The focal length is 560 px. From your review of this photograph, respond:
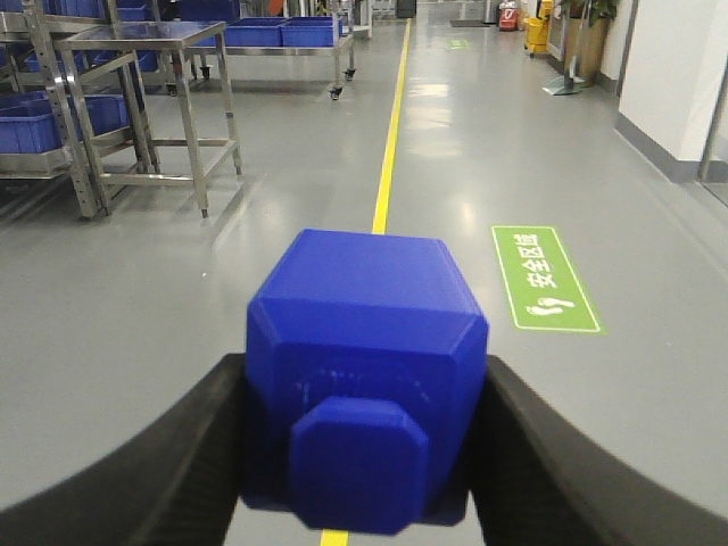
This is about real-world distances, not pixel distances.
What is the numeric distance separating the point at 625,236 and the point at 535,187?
1.960 feet

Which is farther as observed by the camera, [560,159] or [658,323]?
[560,159]

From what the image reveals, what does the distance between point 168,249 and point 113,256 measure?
0.701 ft

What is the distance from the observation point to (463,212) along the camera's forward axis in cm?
260.6

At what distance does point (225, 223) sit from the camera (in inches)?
99.54

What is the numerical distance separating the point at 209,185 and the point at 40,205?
79.5 cm

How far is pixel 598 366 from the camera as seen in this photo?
1653 mm

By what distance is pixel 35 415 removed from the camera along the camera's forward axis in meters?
1.505

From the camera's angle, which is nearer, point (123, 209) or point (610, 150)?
point (123, 209)

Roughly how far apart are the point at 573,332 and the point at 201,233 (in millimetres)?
1550

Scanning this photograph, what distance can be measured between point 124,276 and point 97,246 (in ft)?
1.084

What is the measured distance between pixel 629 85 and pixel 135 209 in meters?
2.906

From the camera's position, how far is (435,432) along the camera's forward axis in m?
0.099

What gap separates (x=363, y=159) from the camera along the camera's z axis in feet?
10.716

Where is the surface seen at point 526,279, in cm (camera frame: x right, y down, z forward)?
(59.2, 9.3, 208.1)

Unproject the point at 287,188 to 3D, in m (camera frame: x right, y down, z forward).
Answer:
(-0.403, -0.340, 2.897)

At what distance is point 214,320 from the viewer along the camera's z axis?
187.4 centimetres

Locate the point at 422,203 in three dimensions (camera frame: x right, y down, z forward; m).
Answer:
(0.275, -0.246, 2.703)

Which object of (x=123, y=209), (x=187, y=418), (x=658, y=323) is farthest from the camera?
(x=123, y=209)

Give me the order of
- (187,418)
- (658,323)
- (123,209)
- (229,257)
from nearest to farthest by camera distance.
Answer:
(187,418) < (658,323) < (229,257) < (123,209)

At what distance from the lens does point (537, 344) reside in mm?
1747

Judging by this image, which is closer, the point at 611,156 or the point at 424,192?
the point at 424,192

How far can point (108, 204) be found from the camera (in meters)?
2.606
